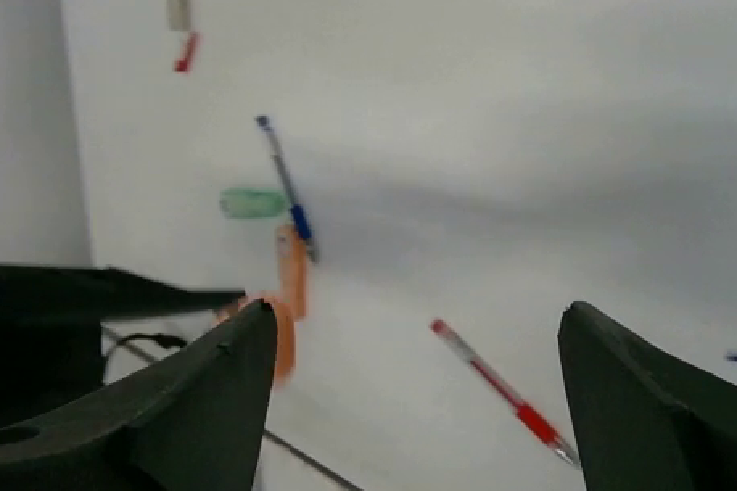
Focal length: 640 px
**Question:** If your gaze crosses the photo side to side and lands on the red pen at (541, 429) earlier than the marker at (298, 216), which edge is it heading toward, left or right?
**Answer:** Left

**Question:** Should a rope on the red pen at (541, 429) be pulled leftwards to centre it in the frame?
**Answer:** Yes

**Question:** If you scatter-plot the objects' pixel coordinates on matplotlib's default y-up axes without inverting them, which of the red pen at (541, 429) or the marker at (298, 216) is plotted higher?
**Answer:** The red pen

